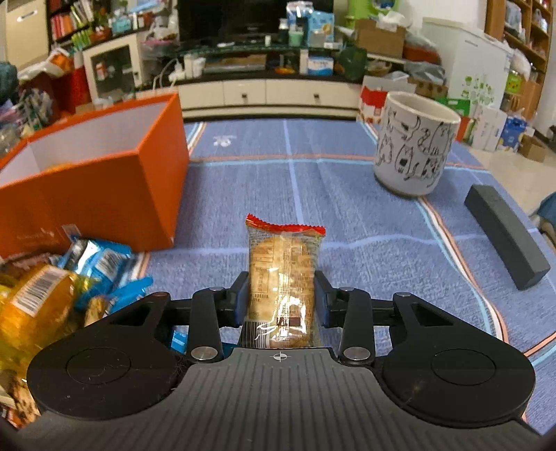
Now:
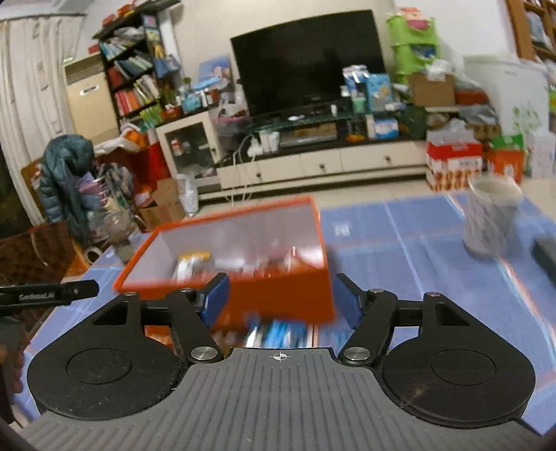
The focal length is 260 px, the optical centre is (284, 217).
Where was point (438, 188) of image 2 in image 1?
hidden
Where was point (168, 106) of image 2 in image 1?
[98, 28]
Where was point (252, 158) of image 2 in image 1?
[172, 82]
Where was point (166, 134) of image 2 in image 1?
[92, 58]
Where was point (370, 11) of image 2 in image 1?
out of view
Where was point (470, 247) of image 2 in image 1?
[382, 178]
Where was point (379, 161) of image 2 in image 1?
[307, 98]
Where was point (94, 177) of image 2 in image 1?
[13, 104]
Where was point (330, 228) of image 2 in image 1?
[209, 139]
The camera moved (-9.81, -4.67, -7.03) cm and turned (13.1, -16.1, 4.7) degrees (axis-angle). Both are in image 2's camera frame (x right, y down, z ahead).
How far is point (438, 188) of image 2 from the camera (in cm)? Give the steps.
Match in image 1: hidden, so can't triangulate
Depth by eye ≈ 129.5 cm
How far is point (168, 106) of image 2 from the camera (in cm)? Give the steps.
Match in image 1: (98, 28)
Lens distortion: too large to triangulate
Depth by eye ≈ 166.5 cm
